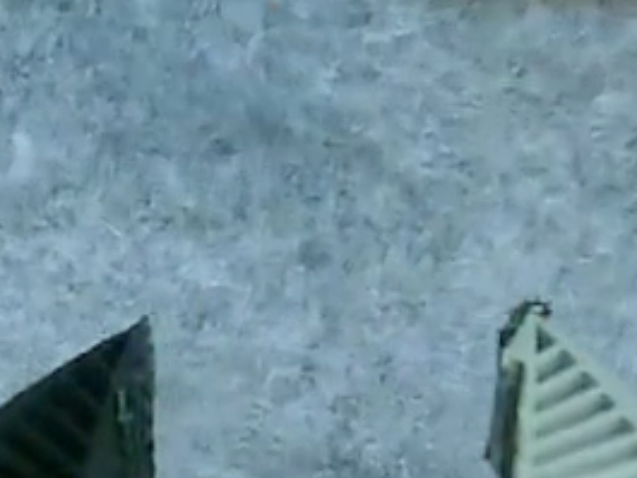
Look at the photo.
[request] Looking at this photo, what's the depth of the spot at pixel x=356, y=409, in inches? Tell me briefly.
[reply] Relative to the camera, the spot at pixel x=356, y=409 sits at a depth of 6.4 in.
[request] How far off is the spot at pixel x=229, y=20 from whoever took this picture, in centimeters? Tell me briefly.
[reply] The camera sees the spot at pixel x=229, y=20 at a depth of 14.3 cm.
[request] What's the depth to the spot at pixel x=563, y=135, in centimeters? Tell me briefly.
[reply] Looking through the camera, the spot at pixel x=563, y=135 is about 15.1 cm away.
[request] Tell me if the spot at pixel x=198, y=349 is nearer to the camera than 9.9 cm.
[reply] No.
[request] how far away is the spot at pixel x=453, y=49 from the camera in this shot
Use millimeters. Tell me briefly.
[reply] The depth of the spot at pixel x=453, y=49 is 146 mm.
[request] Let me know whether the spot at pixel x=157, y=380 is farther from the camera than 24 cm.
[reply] No.
